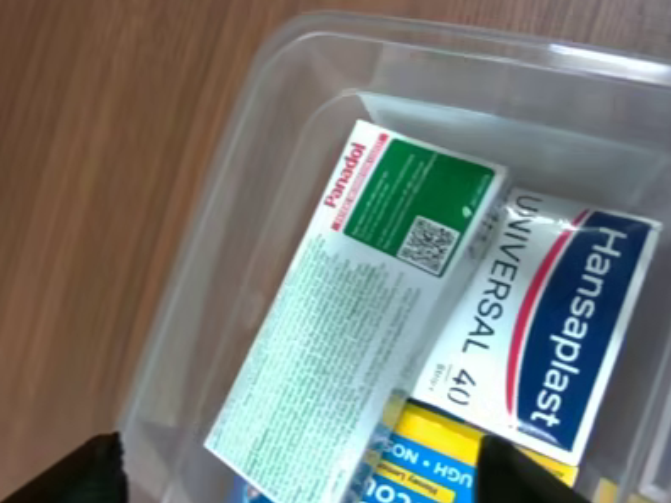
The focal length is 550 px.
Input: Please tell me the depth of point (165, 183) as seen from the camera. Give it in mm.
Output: 282 millimeters
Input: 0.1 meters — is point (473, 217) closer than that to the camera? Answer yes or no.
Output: no
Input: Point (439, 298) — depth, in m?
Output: 0.184 meters
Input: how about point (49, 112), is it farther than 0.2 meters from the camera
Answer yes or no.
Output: yes
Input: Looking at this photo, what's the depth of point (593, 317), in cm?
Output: 17.4 centimeters
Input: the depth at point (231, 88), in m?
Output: 0.278 meters
